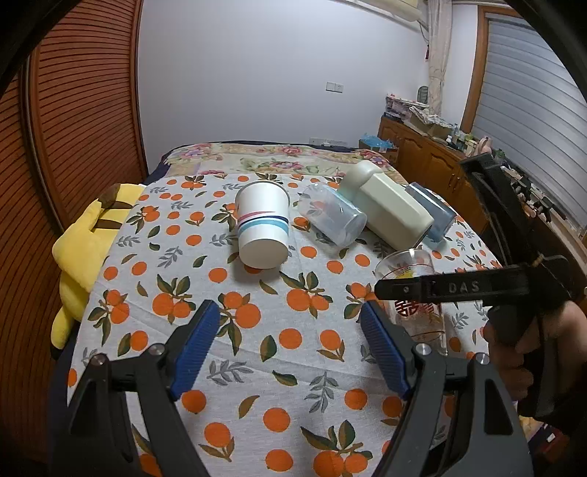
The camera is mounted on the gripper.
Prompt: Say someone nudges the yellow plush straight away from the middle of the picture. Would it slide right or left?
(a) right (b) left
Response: (b)

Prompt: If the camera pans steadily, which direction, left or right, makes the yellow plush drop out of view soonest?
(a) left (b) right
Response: (b)

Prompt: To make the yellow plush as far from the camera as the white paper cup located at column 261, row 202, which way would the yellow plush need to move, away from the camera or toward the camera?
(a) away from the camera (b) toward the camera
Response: (b)

